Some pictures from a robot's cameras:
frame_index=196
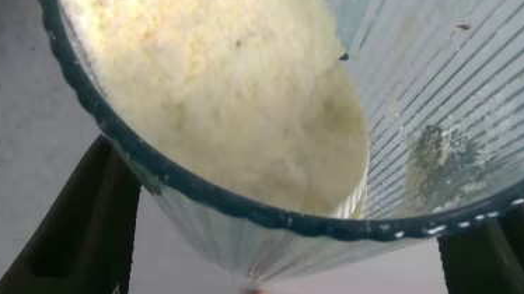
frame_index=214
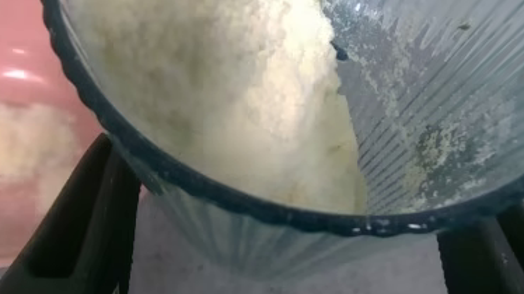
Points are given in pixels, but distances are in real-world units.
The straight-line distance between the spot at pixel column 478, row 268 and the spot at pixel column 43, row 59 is 24 cm.
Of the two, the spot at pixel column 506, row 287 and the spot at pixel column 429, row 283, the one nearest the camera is the spot at pixel column 506, row 287.
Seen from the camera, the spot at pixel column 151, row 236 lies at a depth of 26 cm.
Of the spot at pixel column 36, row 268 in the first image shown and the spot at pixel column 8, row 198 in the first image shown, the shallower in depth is the spot at pixel column 36, row 268 in the first image shown.
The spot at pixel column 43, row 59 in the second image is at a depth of 25 cm.
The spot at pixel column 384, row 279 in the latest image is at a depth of 32 cm.
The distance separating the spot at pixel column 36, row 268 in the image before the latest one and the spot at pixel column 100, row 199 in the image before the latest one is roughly 2 cm.
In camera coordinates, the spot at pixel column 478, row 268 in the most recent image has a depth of 9 cm.
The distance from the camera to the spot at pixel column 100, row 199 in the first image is 9 cm.
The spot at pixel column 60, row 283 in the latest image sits 7 cm from the camera.
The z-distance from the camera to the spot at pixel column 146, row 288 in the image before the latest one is 50 cm.
